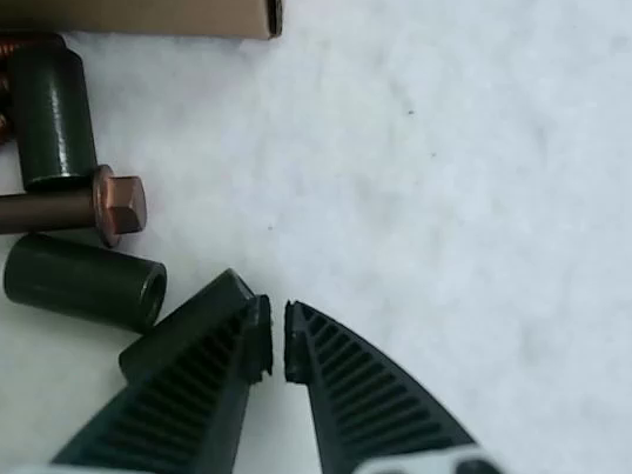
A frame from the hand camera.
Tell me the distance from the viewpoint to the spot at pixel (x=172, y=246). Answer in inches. 5.3
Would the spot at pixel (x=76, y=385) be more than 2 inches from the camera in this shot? yes
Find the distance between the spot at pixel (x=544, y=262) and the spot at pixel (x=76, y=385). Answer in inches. 4.8
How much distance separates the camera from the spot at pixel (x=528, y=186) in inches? 5.4
